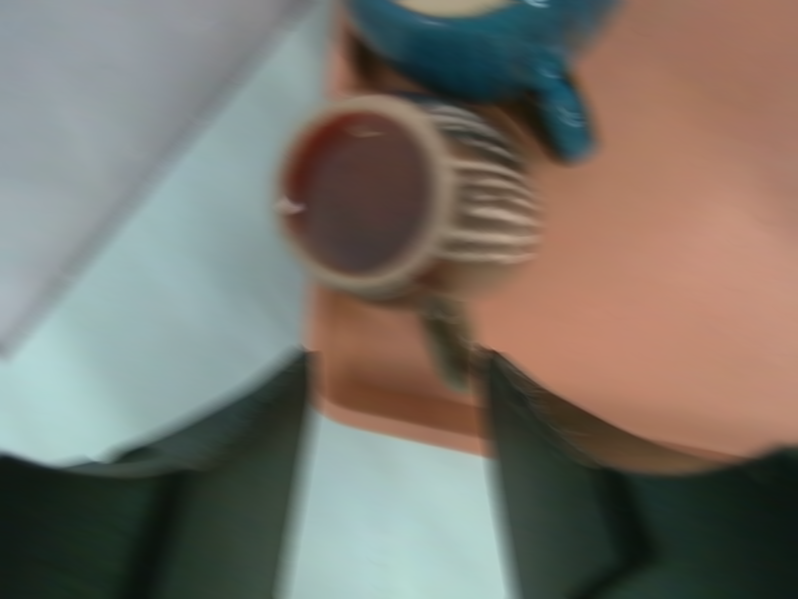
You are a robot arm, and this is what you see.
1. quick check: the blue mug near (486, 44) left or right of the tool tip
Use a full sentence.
To line up with the blue mug near (486, 44), the gripper must shift right.
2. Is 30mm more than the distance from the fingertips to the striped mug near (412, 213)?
No.
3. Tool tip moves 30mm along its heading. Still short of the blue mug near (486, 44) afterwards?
Yes.
